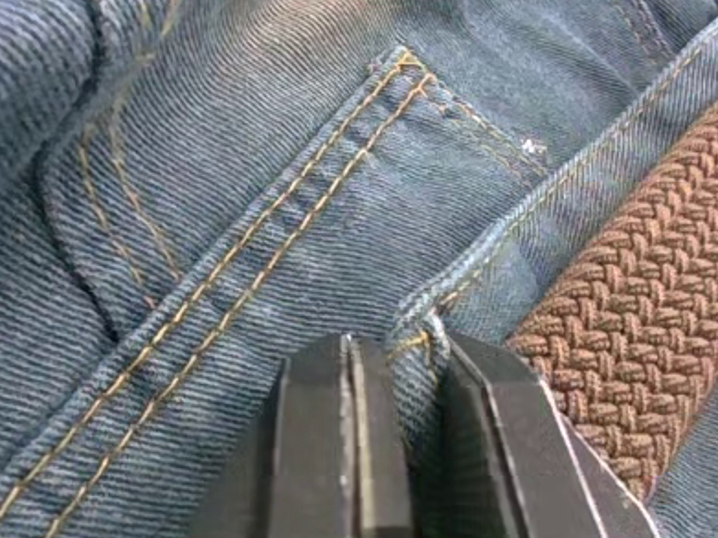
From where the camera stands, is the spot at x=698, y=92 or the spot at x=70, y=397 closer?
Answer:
the spot at x=70, y=397
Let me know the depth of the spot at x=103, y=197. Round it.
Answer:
9 cm
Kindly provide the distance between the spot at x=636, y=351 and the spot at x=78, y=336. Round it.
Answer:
7 cm
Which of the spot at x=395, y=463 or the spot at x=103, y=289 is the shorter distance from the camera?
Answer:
the spot at x=395, y=463
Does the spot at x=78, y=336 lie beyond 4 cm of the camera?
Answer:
yep
